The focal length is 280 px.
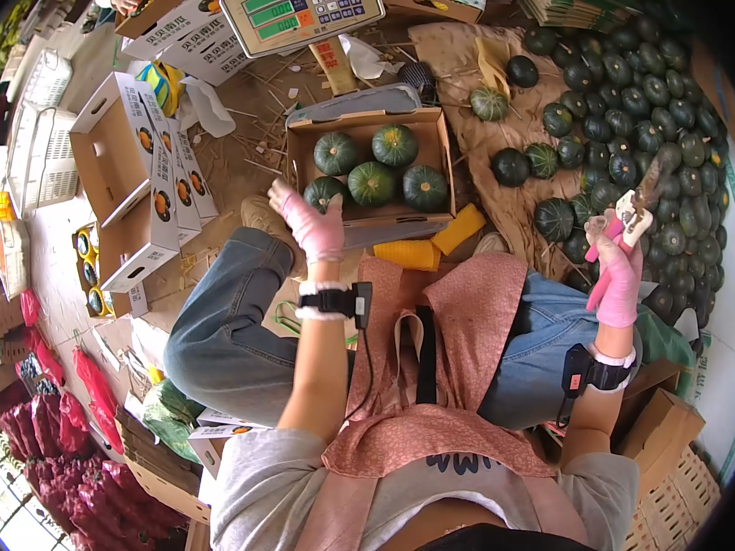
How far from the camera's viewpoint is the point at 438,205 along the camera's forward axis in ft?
1.65

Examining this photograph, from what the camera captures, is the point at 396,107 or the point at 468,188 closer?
the point at 396,107

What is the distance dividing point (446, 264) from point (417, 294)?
0.11 meters

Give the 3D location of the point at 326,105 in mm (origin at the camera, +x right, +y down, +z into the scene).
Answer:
(-82, -370, 526)

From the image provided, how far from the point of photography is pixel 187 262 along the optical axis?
0.74 metres

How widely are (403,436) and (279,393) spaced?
224 mm

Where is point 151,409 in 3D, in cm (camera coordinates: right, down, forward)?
(-83.5, 53.1, 76.9)

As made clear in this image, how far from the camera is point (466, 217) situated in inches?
24.81

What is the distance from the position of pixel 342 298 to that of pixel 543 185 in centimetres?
58.4

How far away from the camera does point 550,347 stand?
34.9 centimetres

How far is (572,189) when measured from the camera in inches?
22.63

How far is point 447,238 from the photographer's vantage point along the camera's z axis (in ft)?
2.15

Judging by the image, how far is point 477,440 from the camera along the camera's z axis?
0.21m

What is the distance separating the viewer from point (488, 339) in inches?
17.16

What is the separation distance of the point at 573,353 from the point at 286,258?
547mm

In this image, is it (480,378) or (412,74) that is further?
(412,74)

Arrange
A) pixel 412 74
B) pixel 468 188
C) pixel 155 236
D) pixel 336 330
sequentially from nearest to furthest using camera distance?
pixel 336 330 < pixel 155 236 < pixel 412 74 < pixel 468 188

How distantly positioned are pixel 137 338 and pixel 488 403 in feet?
3.93

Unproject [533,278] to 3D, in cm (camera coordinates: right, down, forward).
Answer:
(34.0, 0.6, 50.3)

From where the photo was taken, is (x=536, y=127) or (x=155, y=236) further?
(x=536, y=127)

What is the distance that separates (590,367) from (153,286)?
3.780 feet

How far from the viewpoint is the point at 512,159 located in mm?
532

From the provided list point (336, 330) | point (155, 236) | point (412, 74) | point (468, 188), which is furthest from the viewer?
point (468, 188)
